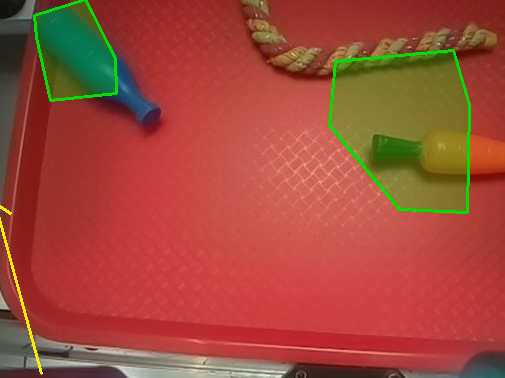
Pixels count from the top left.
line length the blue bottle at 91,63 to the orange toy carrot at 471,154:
0.270 m
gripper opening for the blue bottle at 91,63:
0.033 m
